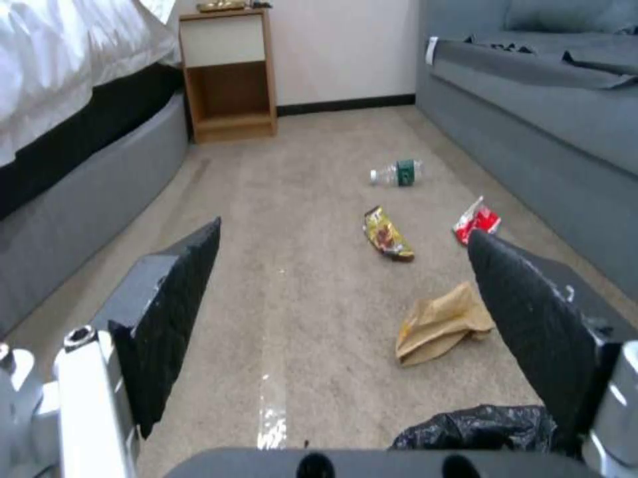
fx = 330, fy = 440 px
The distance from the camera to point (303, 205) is 107.4 cm.
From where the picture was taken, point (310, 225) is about 97.5 cm away.
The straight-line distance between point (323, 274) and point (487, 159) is 75.0 cm.
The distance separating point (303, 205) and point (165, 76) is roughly 88.7 cm.
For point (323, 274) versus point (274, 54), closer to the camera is point (323, 274).
